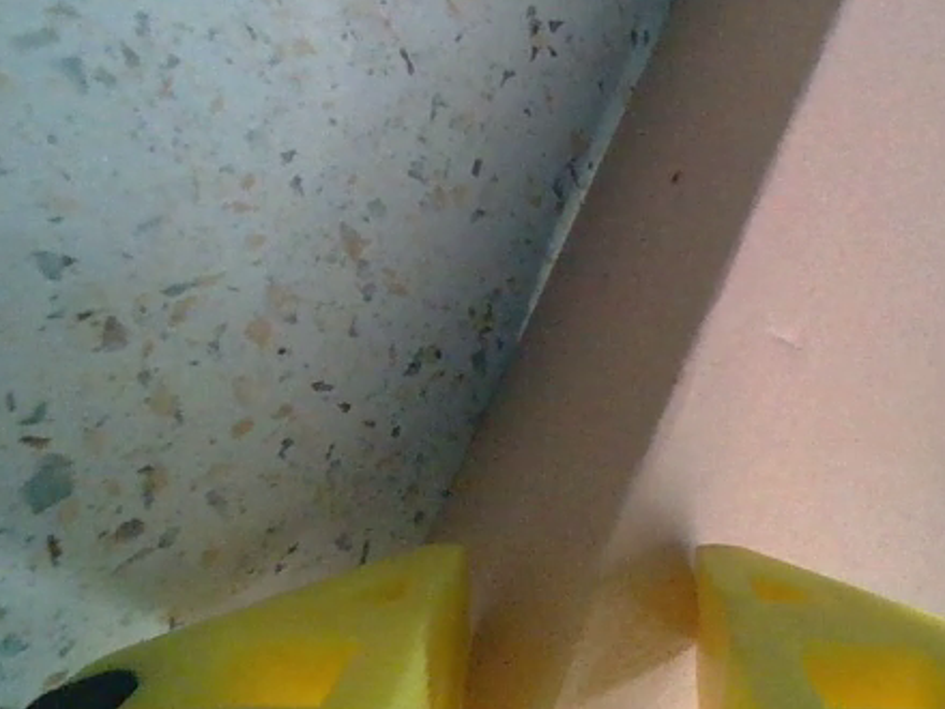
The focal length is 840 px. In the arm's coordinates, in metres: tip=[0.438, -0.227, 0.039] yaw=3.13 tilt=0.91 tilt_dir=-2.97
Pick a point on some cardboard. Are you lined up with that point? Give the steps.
Cardboard: pixel (894, 312)
Going straight down, the gripper lands at: (574, 587)
Error right in the image: about 0.045 m
Error up in the image: about 0.024 m
Image right, in the arm's axes = (cos(yaw), sin(yaw)) = (cos(3.13), sin(3.13)) = (-1.000, 0.012)
Image up, in the arm's axes = (-sin(yaw), cos(yaw)) = (-0.012, -1.000)
Move = error right * image right + error up * image up = 0.045 * (-1.000, 0.012) + 0.024 * (-0.012, -1.000) = (-0.045, -0.023) m
New position = tip + move = (0.438, -0.227) + (-0.045, -0.023) = (0.393, -0.250) m
Distance to move = sqrt((-0.045)^2 + (-0.023)^2) = 0.051 m
Lined up (within 0.02 m)? 0.051 >= 0.02, so no
